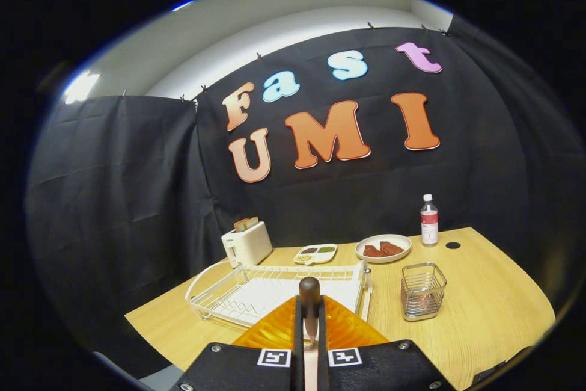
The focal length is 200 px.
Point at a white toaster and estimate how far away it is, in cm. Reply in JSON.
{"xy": [247, 242], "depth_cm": 70.9}
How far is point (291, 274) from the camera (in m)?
0.588
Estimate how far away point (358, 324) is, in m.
0.095
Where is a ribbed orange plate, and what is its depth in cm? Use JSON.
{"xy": [348, 331], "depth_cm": 8.9}
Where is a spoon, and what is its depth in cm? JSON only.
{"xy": [309, 288], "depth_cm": 11.5}
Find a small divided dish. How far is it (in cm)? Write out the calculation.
Position in the image: (315, 253)
Endpoints: (294, 257), (336, 252)
Apparent size = √((336 − 294)² + (257 − 252)²) = 42 px
Actual size ≈ 16.4 cm
Distance from the camera = focal length × actual size ÷ apparent size = 200 × 16.4 ÷ 42 = 78.1 cm
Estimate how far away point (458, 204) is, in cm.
65.0
